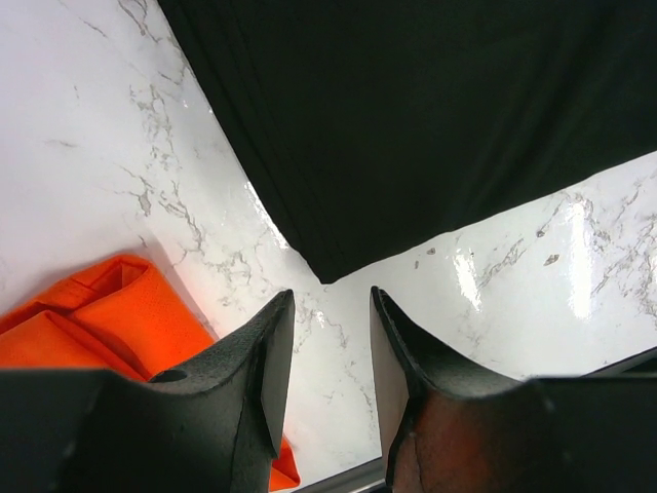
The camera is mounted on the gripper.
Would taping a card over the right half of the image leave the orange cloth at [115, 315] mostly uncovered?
yes

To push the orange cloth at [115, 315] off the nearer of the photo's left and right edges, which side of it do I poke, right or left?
right

